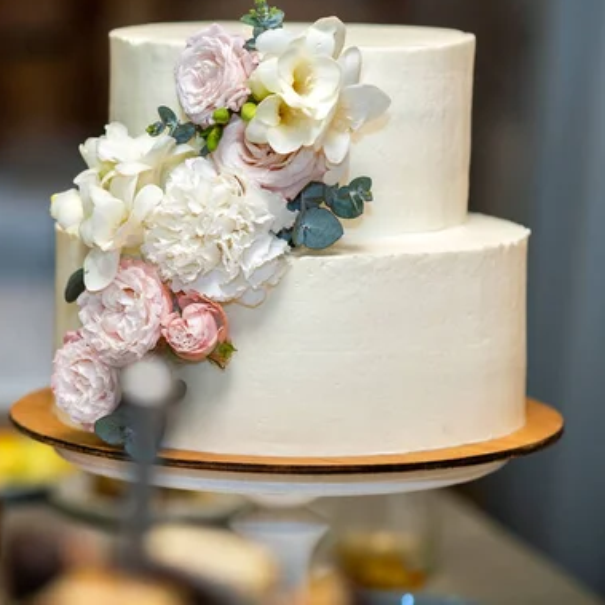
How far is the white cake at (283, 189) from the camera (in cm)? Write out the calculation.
Edge pixels: (54, 237), (527, 237)
True size ≈ 21.3 cm
Size in the image = 527 - 54 = 473 px
Focal length ≈ 2450 px
Distance = focal length · true size / size in the image = 2450 · 21.3 / 473 = 110.3 cm
